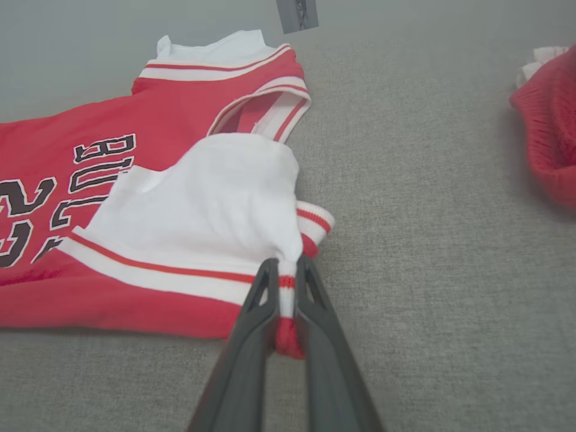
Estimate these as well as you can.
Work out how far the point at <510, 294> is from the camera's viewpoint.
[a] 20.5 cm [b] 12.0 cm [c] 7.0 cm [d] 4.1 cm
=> b
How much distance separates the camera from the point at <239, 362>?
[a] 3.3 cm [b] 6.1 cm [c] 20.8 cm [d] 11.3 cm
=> b
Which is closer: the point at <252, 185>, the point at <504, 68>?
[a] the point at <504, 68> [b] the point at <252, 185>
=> b
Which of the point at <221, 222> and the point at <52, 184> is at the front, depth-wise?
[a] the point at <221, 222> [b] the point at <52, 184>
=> a
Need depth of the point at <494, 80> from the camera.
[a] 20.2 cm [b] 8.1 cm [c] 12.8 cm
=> a
